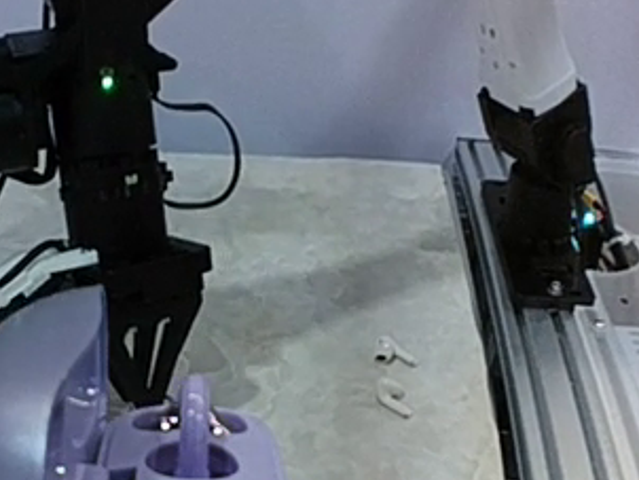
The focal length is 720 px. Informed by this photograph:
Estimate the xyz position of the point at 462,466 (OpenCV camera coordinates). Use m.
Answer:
(0.087, 0.132, 0.408)

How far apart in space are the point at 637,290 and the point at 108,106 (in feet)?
1.470

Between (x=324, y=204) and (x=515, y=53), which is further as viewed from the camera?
(x=324, y=204)

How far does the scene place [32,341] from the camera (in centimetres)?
8.1

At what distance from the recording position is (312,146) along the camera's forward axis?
0.820 metres

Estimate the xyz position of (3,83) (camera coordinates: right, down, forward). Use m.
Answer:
(-0.157, -0.080, 0.331)

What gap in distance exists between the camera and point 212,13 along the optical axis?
746 millimetres

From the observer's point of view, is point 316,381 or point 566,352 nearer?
point 316,381

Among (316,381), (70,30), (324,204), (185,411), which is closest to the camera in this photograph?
(185,411)

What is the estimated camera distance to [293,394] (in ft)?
1.498

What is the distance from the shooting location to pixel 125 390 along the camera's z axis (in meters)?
0.398

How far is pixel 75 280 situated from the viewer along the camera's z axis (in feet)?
1.193

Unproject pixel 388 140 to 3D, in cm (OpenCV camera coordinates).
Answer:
(7.9, -11.1, 80.9)

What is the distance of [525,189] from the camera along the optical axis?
575 millimetres

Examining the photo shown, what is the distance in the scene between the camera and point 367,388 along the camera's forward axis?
0.463 metres

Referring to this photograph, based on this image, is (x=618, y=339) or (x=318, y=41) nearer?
(x=618, y=339)

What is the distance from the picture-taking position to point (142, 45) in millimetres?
348

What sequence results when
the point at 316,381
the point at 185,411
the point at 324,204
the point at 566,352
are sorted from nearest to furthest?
the point at 185,411, the point at 316,381, the point at 566,352, the point at 324,204

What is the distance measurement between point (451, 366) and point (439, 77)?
390 millimetres

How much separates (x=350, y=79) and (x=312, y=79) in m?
0.042

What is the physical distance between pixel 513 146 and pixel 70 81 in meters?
0.346

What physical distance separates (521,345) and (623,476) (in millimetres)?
132

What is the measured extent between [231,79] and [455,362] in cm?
43.9
